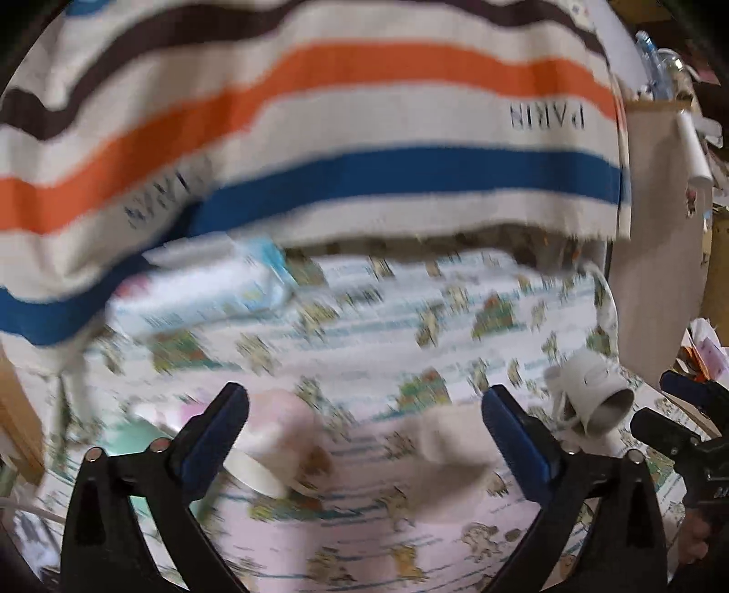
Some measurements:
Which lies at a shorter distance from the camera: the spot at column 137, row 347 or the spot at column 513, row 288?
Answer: the spot at column 137, row 347
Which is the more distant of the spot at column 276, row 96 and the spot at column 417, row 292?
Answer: the spot at column 417, row 292
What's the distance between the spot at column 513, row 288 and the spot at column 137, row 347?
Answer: 48 centimeters
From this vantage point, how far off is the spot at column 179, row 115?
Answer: 19 centimeters
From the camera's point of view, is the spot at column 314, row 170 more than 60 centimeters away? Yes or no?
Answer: no
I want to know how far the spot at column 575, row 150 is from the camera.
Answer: 24 centimeters
